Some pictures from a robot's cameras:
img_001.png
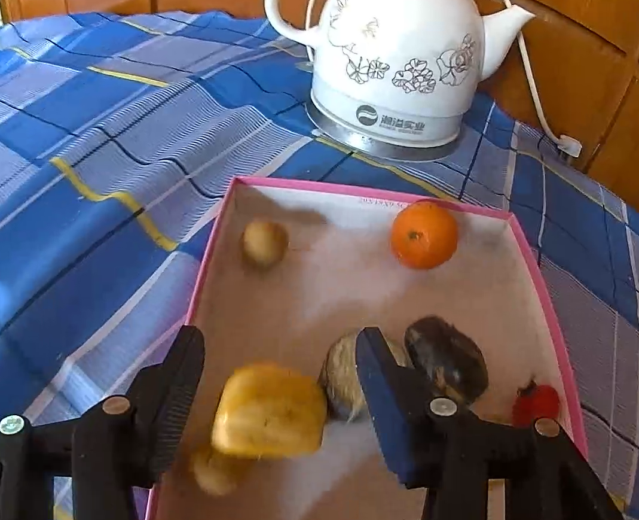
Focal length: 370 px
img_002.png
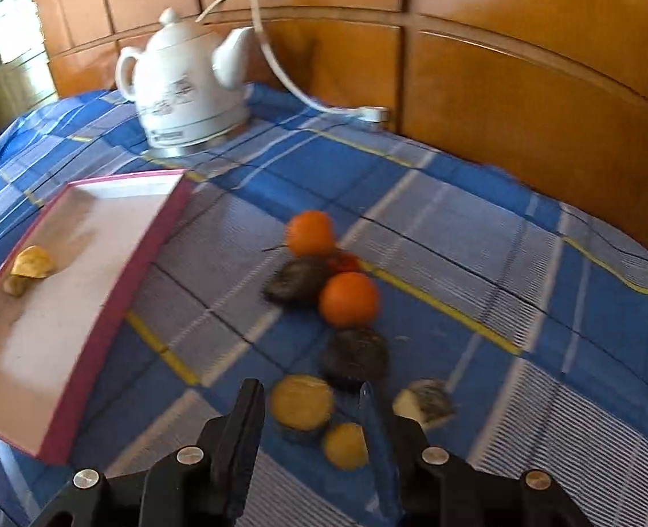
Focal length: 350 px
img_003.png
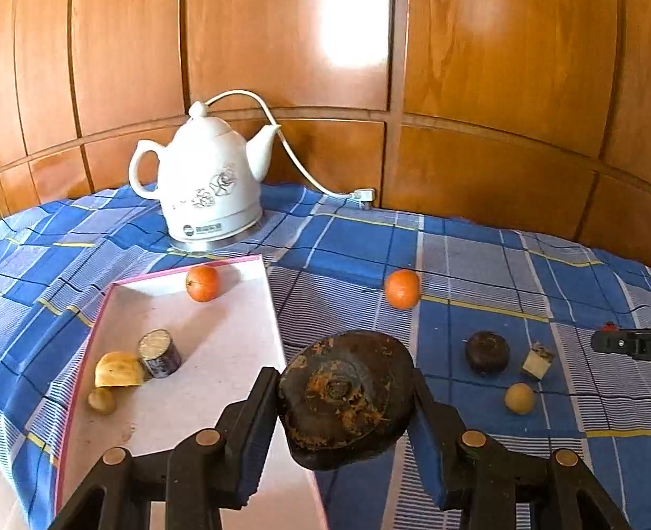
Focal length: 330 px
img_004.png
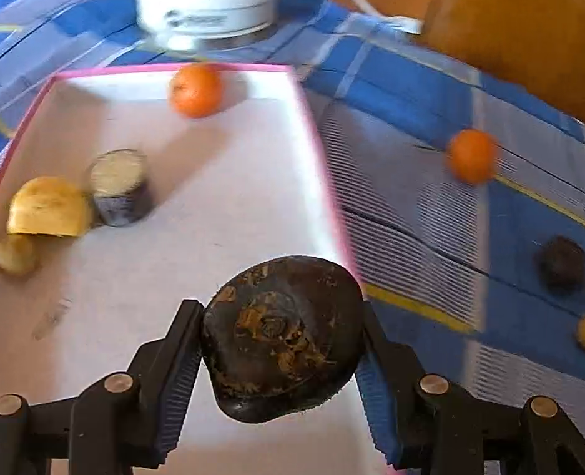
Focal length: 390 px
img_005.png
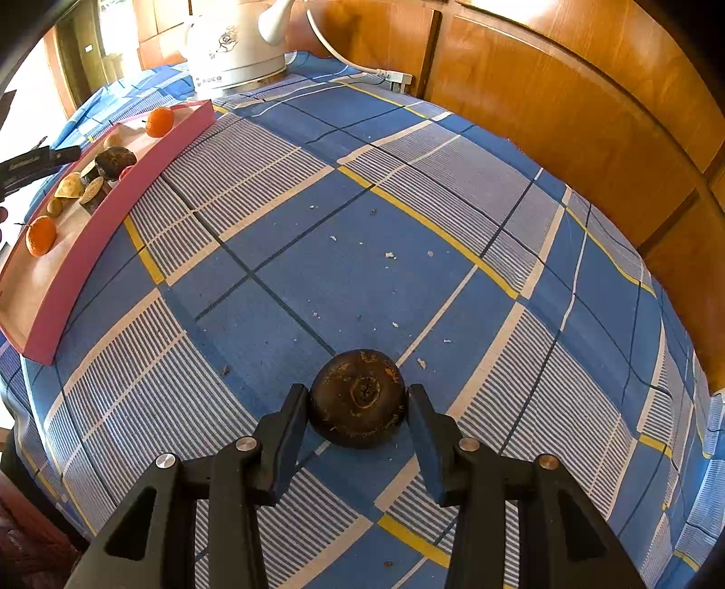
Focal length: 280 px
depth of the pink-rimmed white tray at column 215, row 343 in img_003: 11 inches
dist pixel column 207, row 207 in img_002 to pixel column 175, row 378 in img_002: 7 inches
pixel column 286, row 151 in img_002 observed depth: 16 inches
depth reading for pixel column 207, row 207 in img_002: 13 inches
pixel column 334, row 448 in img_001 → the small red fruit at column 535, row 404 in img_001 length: 4 inches
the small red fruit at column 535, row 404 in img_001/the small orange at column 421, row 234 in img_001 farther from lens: the small orange
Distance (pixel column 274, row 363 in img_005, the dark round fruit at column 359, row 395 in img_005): 2 inches
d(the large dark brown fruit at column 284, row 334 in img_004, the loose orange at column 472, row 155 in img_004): 9 inches
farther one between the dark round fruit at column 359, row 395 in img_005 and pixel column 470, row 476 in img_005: the dark round fruit at column 359, row 395 in img_005
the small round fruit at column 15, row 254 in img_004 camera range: 6 inches
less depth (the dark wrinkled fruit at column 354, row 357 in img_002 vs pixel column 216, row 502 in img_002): pixel column 216, row 502 in img_002
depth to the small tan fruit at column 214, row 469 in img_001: 4 inches
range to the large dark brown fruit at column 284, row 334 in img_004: 4 inches
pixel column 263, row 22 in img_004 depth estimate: 13 inches
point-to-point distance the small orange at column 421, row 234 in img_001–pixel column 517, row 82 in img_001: 13 inches
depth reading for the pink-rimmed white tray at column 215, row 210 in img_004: 8 inches
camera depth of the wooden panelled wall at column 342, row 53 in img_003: 17 inches
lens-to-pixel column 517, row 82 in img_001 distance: 14 inches
